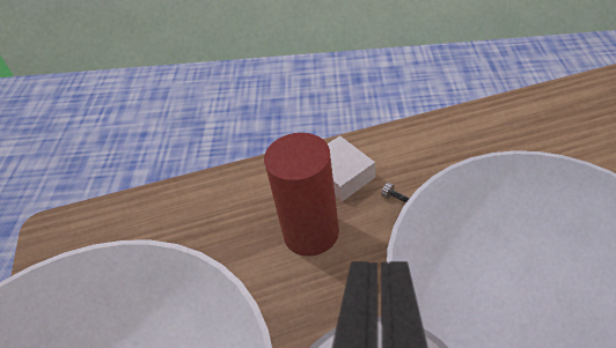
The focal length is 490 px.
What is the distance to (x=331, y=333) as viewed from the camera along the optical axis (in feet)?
0.608

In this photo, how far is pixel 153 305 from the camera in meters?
0.310

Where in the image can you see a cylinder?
(303, 192)

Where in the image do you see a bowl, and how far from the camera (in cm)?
(567, 290), 30.3 cm

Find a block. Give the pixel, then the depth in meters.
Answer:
(349, 168), 0.377 meters

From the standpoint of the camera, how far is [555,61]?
465 mm

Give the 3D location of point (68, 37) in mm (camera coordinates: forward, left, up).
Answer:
(646, 292, 171)

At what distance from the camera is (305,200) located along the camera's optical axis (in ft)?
1.003

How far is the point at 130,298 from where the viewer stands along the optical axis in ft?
1.017

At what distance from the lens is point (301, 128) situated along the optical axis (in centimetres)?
44.0

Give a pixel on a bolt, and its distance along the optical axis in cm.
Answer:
(390, 192), 37.0 cm

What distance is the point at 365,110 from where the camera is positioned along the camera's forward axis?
0.447 metres

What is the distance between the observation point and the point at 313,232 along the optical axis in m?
0.331
